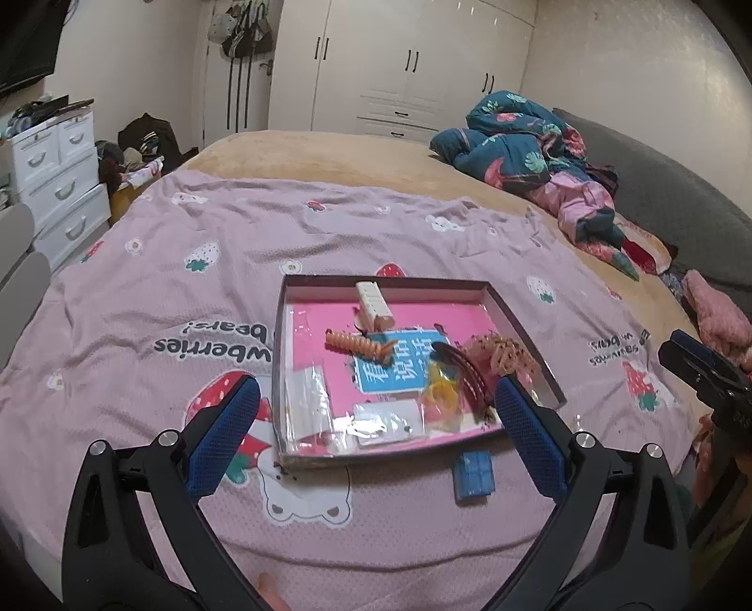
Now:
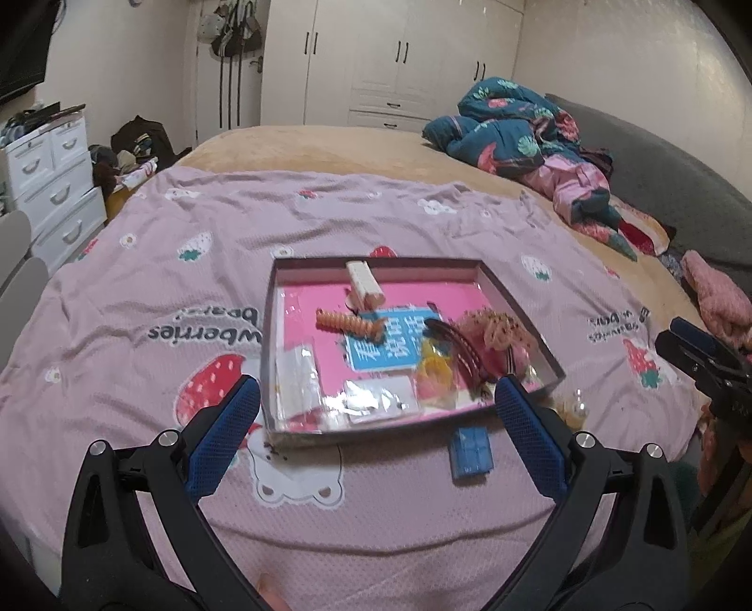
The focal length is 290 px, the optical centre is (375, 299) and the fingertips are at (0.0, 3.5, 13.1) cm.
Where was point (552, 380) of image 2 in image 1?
[553, 405]
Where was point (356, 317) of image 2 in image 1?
[365, 339]
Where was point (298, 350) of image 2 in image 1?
[308, 372]
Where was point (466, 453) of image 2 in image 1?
[470, 476]
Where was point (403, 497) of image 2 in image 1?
[408, 517]
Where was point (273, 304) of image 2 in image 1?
[282, 322]
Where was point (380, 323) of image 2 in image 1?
[389, 346]
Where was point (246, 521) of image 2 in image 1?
[256, 538]
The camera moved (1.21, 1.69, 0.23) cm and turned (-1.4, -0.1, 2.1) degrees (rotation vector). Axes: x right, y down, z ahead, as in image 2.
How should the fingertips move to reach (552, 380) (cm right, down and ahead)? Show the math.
In image 1: (553, 405)
Lens distortion: too large to triangulate
Depth ≈ 27.9 cm
Right of the camera ≈ 20.3 cm
Down from the camera ≈ 9.3 cm
From the fingertips = (right, down, depth) - fingertips = (20.3, 9.3, 27.9) - (0.0, 3.5, 13.1) = (20.3, 5.8, 14.8) cm
If I closed now, would that point be between the fingertips? no
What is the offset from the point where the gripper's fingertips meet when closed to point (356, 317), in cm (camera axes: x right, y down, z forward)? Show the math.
In image 1: (365, 339)
Lens distortion: small
Without the rotation = (365, 339) rotated by (1.4, 0.1, -2.1) degrees = (367, 332)
Shift in y = 332 - 317 = 15 px
Pixels from centre = 332 - 299 = 33 px
Depth = (focal length * move down - pixels from centre * move ahead) / shift = (290 * 1.69 - 33 * 0.23) / 15 = (490.1 - 7.59) / 15 = 482.51 / 15 = 32.2 cm
Right of the camera = (x - centre x) * depth / focal length = (356 - 375) * 32.2 / 290 = -2.1 cm
Down from the camera = (y - centre y) * depth / focal length = (317 - 299) * 32.2 / 290 = 2.0 cm
From the fingertips = (right, down, depth) - fingertips = (-2.1, 2.0, 32.2) - (0.0, 3.5, 13.1) = (-2.1, -1.5, 19.1) cm
If I closed now, would that point be between the fingertips? no
